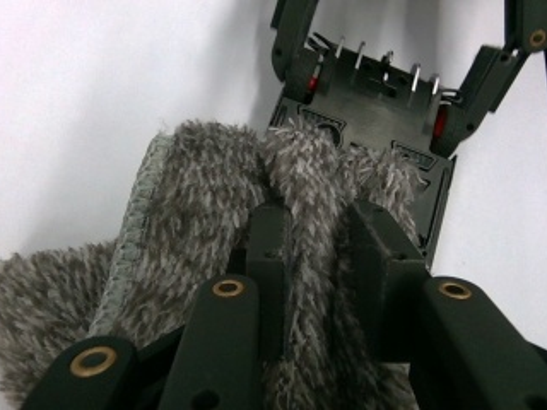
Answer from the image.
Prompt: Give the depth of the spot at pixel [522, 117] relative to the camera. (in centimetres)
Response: 18 centimetres.

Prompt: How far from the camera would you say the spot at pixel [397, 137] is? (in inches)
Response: 5 inches.

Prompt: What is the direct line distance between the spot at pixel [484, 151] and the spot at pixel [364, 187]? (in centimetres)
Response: 11 centimetres.

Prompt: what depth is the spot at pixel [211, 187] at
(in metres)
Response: 0.09 metres.

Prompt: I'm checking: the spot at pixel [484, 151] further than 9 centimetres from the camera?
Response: Yes.

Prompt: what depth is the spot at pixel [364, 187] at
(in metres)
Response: 0.09 metres.

